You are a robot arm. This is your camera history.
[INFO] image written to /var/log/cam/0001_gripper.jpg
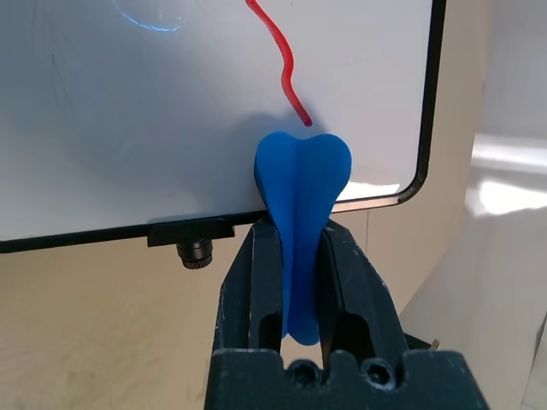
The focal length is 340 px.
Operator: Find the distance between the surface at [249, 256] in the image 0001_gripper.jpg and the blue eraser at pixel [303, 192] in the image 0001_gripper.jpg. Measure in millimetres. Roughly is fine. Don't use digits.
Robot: Thirty millimetres.
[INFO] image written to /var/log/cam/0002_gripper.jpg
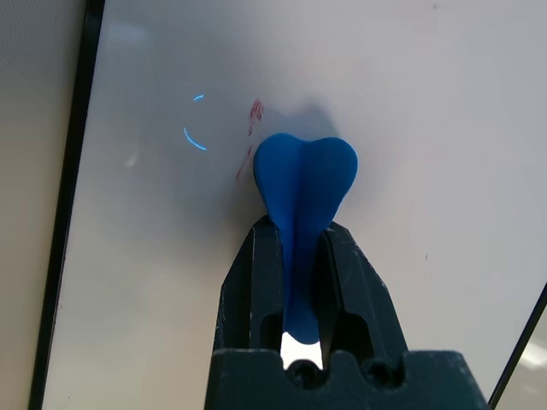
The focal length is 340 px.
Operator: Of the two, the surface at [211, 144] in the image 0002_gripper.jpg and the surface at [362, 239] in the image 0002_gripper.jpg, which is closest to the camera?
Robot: The surface at [211, 144] in the image 0002_gripper.jpg.
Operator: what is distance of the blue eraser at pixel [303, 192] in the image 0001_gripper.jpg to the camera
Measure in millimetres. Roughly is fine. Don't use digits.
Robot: One hundred twelve millimetres.
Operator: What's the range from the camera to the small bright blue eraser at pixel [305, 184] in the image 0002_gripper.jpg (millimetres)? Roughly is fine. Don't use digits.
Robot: One hundred fifteen millimetres.
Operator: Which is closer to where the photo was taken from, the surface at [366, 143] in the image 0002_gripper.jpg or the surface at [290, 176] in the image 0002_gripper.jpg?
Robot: The surface at [290, 176] in the image 0002_gripper.jpg.
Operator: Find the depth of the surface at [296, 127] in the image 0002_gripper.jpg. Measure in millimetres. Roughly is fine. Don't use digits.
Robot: One hundred thirty-five millimetres.
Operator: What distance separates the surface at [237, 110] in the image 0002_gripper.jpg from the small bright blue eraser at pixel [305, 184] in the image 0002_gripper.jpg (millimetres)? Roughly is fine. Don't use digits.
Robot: Forty-two millimetres.
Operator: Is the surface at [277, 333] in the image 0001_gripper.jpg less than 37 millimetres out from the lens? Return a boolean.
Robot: False
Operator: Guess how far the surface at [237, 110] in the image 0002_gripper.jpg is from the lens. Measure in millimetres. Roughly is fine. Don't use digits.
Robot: One hundred thirty-one millimetres.
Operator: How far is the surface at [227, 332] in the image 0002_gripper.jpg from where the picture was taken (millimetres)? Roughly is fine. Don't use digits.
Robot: Seventy-eight millimetres.
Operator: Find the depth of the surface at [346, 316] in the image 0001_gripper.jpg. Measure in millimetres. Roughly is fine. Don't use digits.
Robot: Seventy-nine millimetres.
